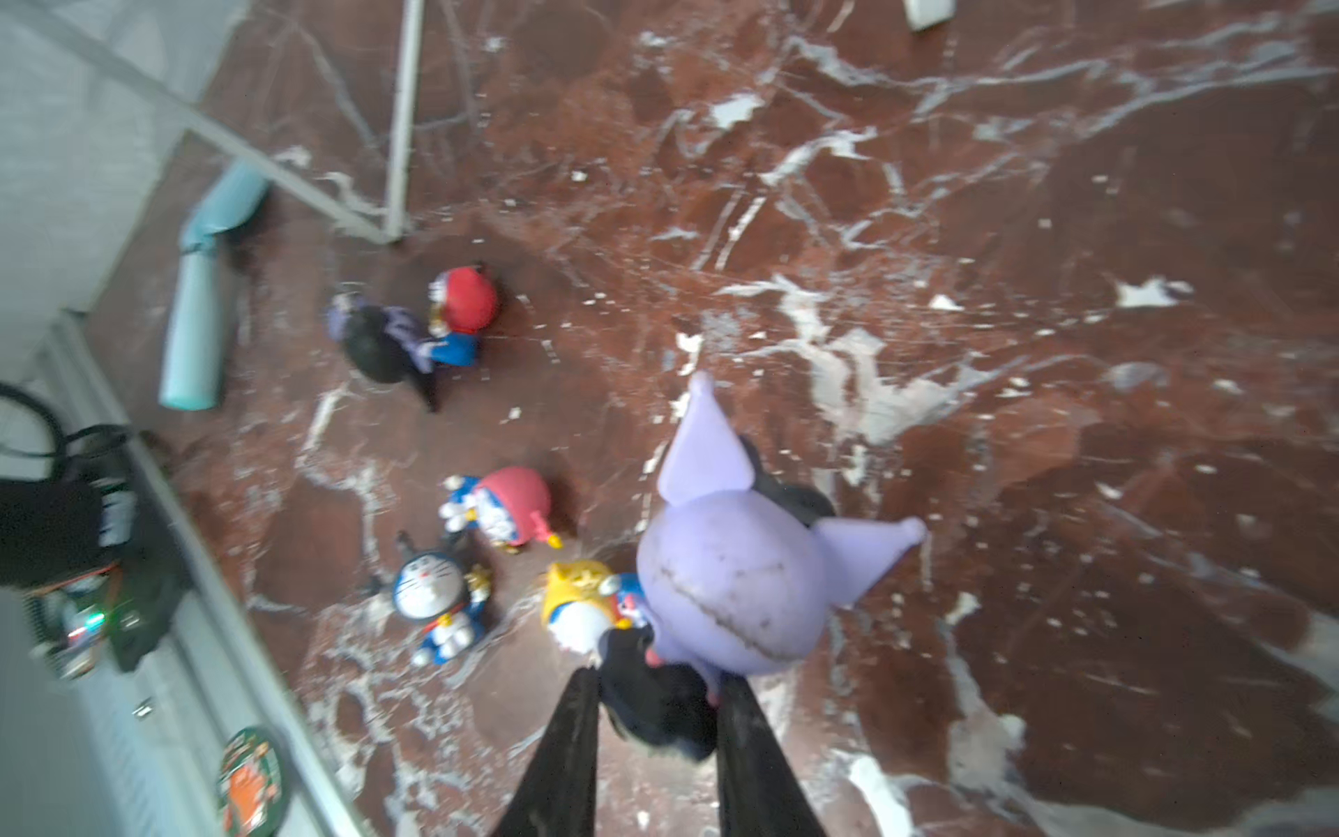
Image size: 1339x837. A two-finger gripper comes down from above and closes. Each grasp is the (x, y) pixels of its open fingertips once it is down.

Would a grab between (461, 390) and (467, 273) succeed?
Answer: Yes

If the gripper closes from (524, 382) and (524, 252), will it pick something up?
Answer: No

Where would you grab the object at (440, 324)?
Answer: [[408, 282], [435, 423]]

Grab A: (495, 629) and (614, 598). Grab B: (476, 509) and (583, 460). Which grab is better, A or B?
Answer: B

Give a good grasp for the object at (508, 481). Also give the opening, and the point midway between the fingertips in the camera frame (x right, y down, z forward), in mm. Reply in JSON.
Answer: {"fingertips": [[481, 539], [586, 477]], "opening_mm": 56, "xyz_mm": [-50, 34, 198]}

